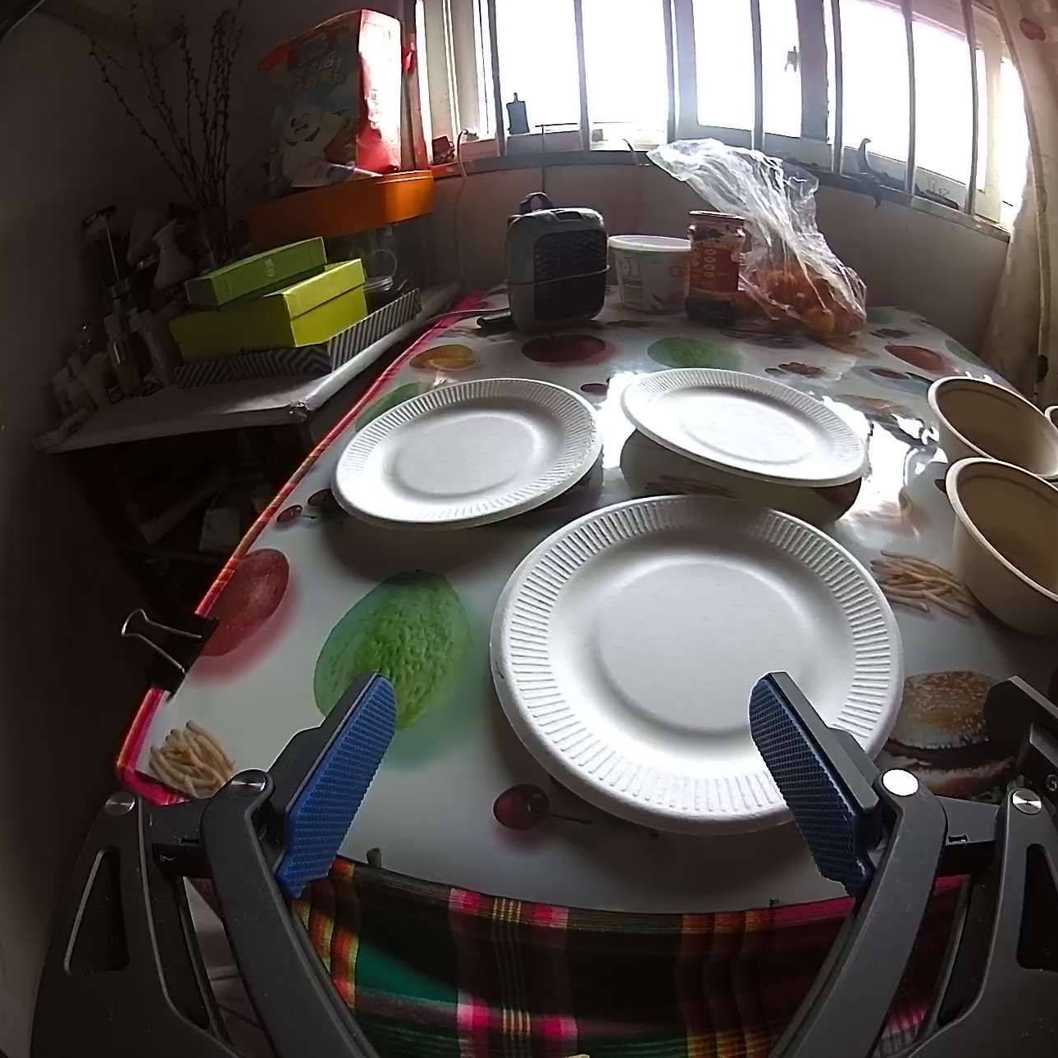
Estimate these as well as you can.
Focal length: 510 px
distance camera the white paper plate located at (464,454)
roughly 320 mm

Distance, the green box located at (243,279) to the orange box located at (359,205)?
roughly 234 mm

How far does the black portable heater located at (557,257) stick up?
roughly 128 mm

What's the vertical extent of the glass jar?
roughly 125 mm

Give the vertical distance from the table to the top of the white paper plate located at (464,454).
roughly 18 mm

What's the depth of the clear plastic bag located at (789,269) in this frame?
roughly 501 mm

